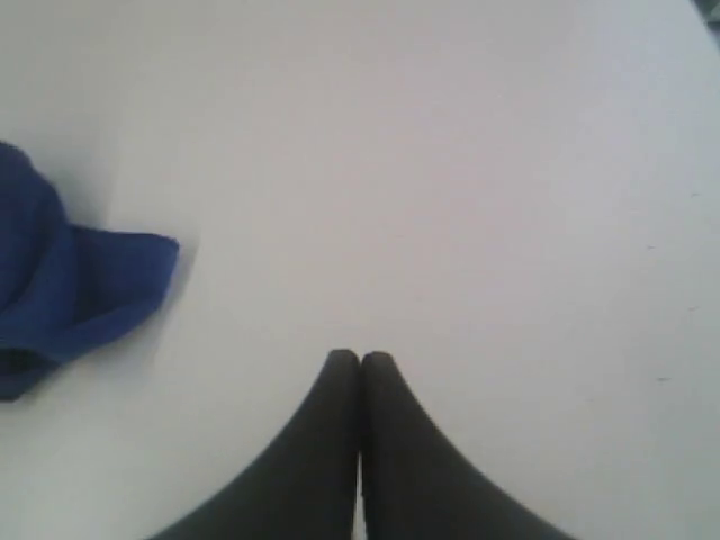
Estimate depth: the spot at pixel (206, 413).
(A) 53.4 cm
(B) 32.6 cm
(B)
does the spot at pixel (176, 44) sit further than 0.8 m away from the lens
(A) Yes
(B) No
(B)
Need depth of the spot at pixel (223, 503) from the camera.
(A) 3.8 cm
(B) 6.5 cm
(B)
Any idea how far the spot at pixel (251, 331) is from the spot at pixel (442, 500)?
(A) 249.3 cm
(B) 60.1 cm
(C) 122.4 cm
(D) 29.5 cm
(D)
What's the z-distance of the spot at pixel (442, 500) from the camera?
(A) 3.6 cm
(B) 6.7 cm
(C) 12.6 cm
(B)
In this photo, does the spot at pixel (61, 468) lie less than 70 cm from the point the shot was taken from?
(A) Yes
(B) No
(A)
